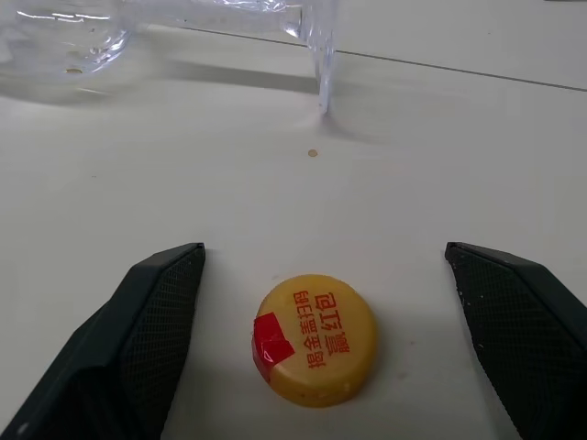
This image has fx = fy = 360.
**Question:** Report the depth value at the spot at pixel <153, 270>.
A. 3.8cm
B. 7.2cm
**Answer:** B.

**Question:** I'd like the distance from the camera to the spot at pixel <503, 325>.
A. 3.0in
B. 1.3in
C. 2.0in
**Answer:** A.

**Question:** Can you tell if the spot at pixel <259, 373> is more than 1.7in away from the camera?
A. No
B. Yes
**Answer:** B.

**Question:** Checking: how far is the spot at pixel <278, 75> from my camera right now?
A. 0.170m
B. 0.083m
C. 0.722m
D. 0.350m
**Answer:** A.

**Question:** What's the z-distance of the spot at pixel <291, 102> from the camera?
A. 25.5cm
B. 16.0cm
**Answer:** B.

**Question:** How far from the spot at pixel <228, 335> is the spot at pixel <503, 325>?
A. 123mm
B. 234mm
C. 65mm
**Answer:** C.

